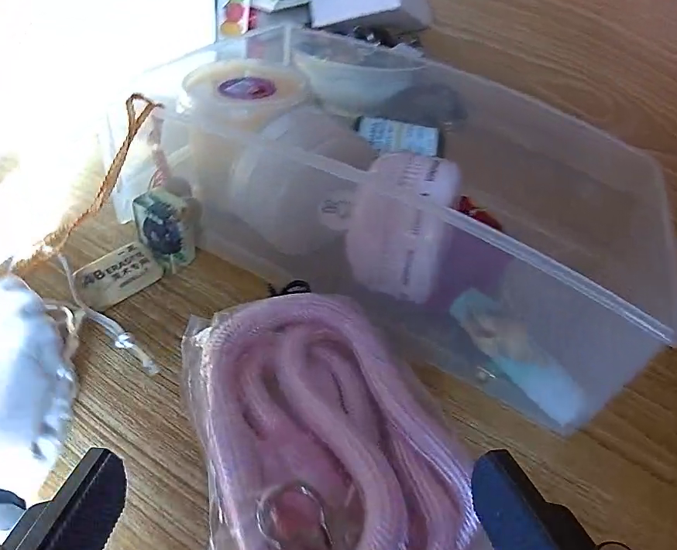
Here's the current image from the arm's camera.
what is distance of the surface at (x=376, y=347) to the camera Close to 167 millimetres.
Find the depth of the surface at (x=262, y=407). 141 millimetres.
How much distance lies between the surface at (x=471, y=44) and the surface at (x=262, y=407), point to point? About 338 millimetres, straight-line.
closer to camera: the surface at (x=472, y=107) or the surface at (x=378, y=469)? The surface at (x=378, y=469), by the look of it.
